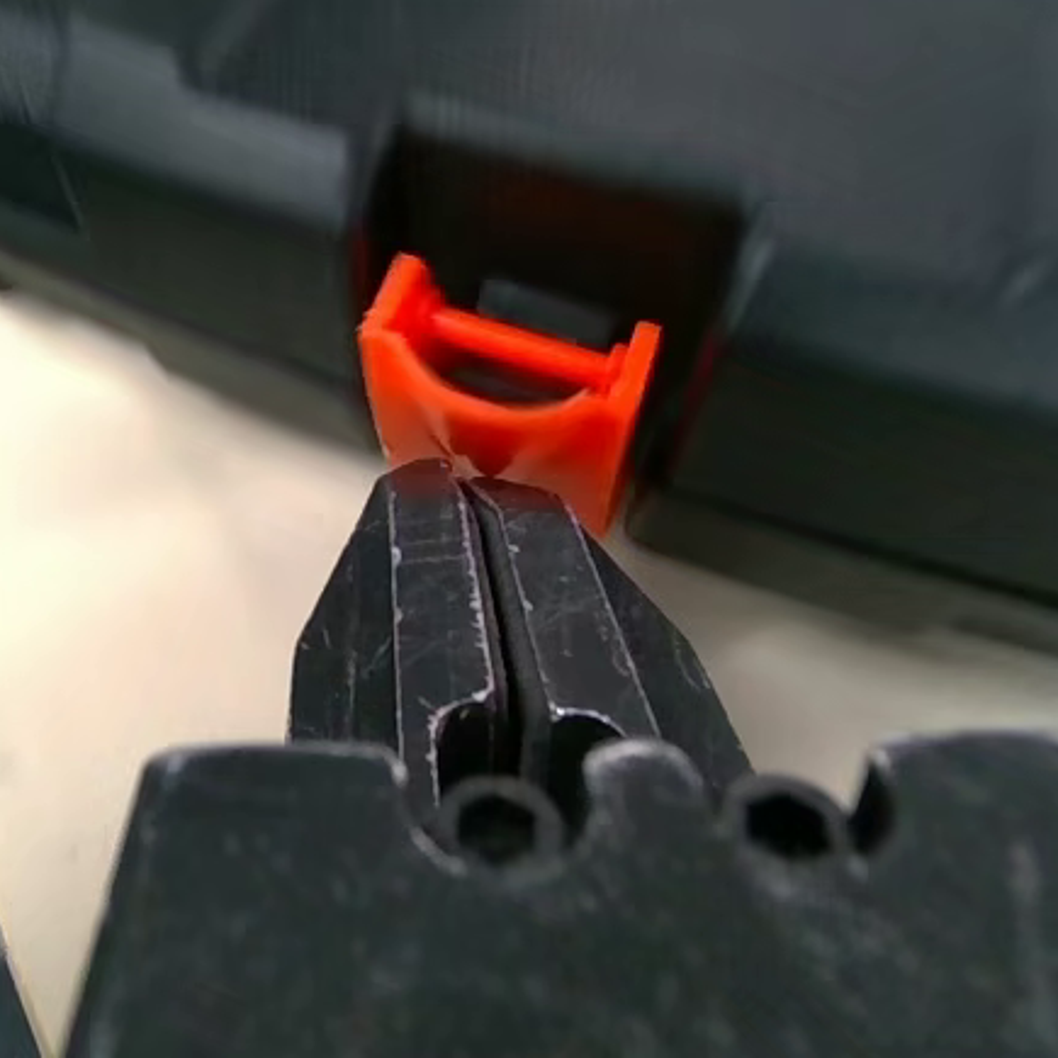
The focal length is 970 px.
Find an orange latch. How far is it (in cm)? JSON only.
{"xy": [560, 443], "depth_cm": 9.2}
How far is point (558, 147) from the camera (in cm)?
9.2
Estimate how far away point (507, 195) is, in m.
0.096
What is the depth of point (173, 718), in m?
0.133
